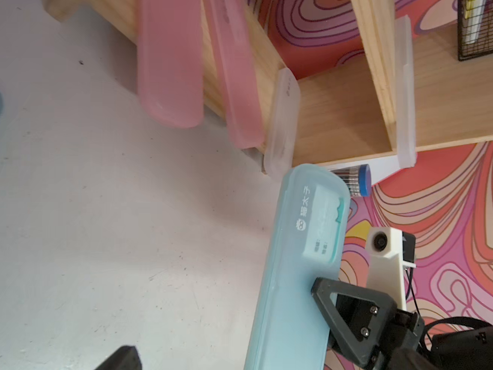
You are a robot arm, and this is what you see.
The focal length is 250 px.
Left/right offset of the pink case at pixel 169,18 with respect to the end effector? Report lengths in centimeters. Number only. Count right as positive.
-11.0
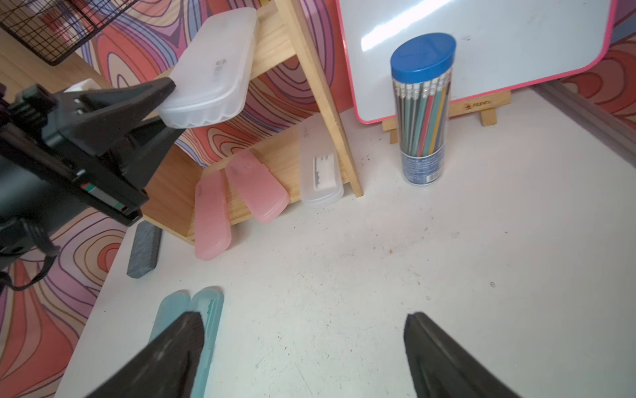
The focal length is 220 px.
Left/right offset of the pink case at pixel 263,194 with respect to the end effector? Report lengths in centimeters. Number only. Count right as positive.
-8.9
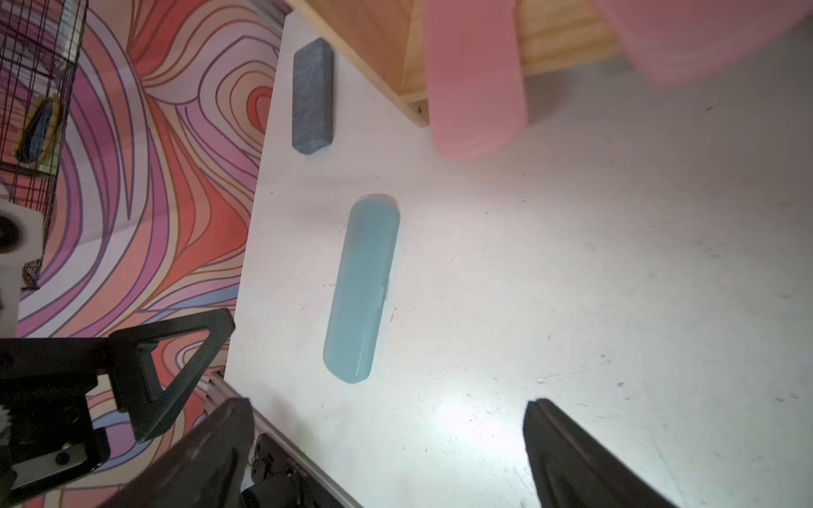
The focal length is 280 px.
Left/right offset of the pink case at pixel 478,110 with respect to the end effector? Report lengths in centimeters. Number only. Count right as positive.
6.6
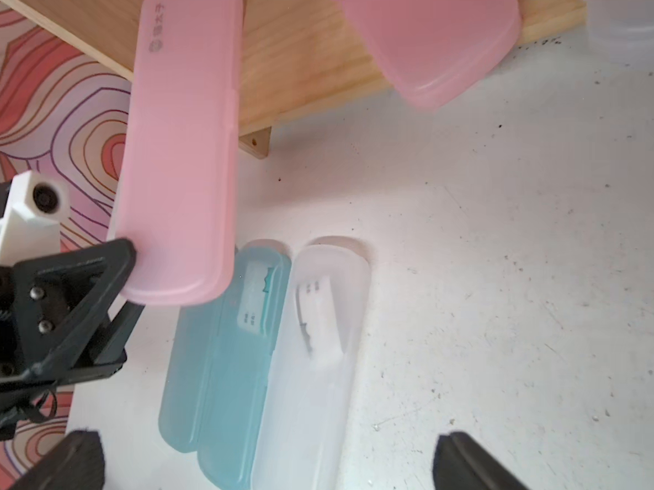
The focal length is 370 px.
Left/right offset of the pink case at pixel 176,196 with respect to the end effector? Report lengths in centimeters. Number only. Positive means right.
-6.3
